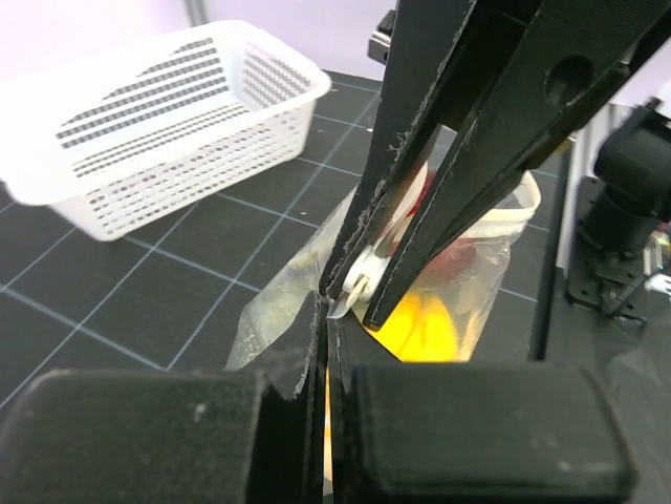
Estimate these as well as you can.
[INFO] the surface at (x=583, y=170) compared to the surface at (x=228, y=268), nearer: surface at (x=228, y=268)
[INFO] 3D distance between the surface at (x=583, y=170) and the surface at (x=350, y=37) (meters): 0.433
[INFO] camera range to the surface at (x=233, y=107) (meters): 0.630
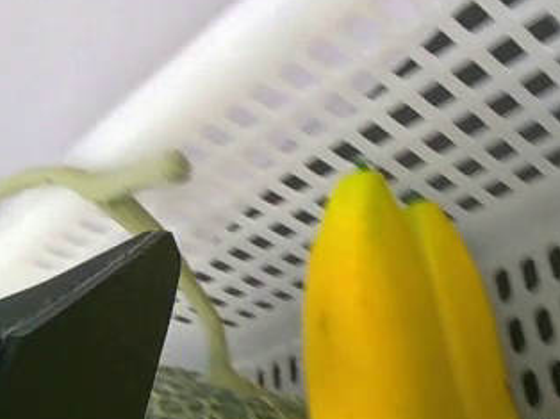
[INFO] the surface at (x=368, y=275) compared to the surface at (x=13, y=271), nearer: surface at (x=368, y=275)
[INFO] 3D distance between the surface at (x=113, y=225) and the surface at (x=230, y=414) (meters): 0.082
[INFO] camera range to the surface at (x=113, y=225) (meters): 0.227
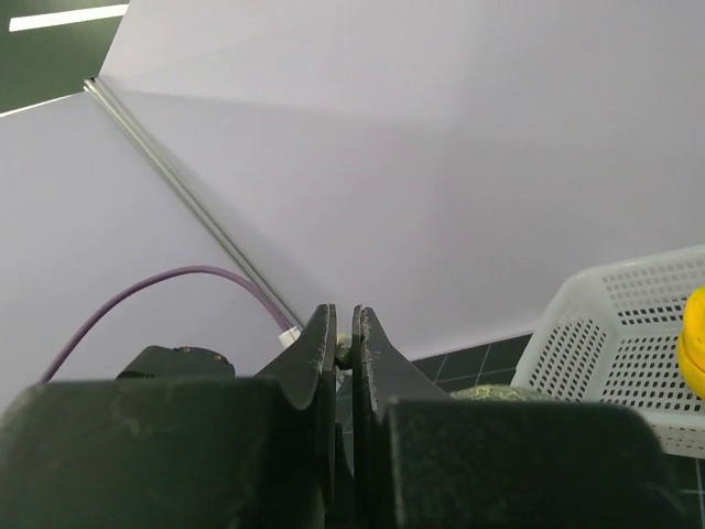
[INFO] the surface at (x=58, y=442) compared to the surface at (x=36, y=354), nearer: surface at (x=58, y=442)
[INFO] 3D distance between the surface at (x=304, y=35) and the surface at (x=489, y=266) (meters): 0.493
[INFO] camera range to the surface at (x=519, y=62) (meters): 0.564
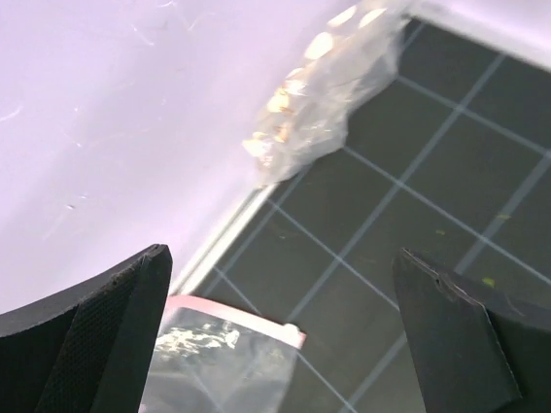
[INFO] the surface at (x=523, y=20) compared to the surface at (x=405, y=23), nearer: surface at (x=523, y=20)
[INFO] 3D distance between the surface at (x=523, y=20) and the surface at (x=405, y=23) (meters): 0.133
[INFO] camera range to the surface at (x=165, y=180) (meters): 0.419
